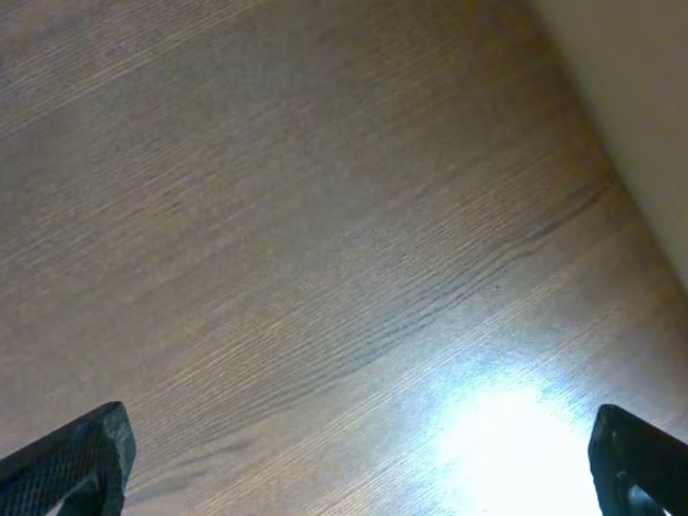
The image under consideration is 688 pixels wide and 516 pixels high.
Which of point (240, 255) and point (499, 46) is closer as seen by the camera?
point (240, 255)

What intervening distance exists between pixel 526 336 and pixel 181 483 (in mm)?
285

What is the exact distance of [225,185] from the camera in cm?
34.5

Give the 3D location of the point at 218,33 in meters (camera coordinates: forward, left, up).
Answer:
(0.346, 0.093, 0.166)

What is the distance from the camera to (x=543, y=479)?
1.219ft

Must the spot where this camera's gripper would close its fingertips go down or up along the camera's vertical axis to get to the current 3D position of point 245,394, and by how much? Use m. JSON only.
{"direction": "down", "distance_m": 0.066}

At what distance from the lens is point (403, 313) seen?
35.9cm

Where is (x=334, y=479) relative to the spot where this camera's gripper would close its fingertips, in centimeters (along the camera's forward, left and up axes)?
(25.6, 1.0, -13.3)

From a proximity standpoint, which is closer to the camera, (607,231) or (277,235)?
(277,235)

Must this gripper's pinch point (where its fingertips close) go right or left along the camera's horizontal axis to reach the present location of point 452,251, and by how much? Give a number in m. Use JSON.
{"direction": "right", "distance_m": 0.082}

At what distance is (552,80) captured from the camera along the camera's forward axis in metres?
0.379

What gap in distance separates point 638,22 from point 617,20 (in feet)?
0.061

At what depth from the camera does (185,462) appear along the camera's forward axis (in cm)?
33.7

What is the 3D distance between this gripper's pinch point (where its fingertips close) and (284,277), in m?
0.259

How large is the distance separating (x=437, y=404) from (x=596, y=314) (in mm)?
155

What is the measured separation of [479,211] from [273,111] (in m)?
0.178

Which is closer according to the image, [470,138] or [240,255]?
[240,255]

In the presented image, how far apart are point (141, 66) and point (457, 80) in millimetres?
240

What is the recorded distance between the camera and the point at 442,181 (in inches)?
14.37

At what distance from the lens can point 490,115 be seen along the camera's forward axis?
1.218 ft

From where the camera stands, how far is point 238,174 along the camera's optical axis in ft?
1.135

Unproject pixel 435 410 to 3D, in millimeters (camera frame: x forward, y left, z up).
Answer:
(361, -72, -119)

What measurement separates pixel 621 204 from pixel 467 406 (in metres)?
0.215

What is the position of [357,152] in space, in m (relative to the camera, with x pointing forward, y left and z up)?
(0.357, -0.011, 0.081)

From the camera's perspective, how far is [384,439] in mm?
356
